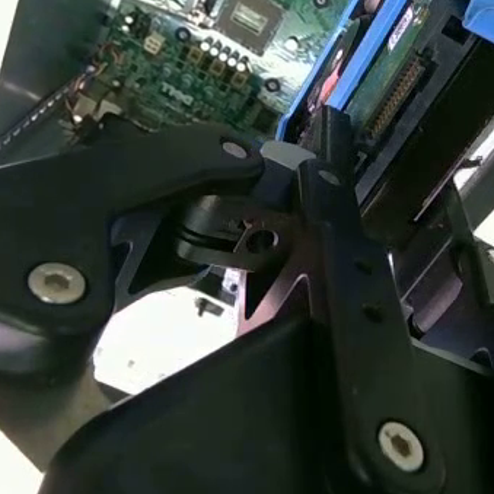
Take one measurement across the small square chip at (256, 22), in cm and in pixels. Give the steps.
Physical size: about 4.2 cm
Opposite edges: (223, 3), (275, 33)
Size in pixels = sqrt((275 - 223)^2 + (33 - 3)^2) = 60 px
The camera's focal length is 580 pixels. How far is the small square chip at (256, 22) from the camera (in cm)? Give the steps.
Distance from the camera = focal length * physical size / size in pixels = 580 * 4.2 / 60 = 40.6 cm
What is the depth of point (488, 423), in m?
0.082
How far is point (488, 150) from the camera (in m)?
0.292
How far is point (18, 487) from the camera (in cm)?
6.3
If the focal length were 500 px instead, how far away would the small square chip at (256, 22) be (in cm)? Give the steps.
Distance from the camera = focal length * physical size / size in pixels = 500 * 4.2 / 60 = 35.0 cm
